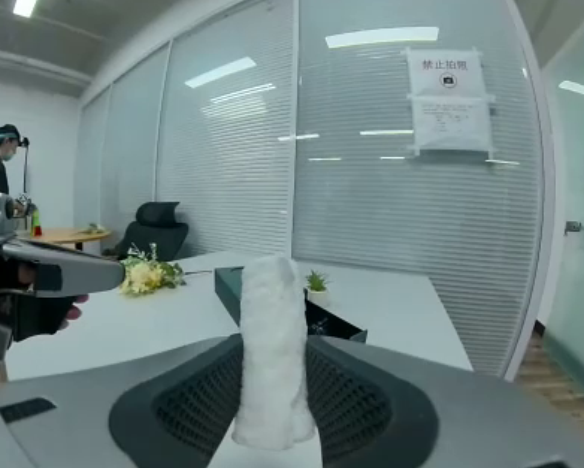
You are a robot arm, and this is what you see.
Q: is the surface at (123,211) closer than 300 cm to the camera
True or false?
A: True.
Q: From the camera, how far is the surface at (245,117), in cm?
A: Roughly 114.8 cm.
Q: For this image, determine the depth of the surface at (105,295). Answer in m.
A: Roughly 0.491 m.
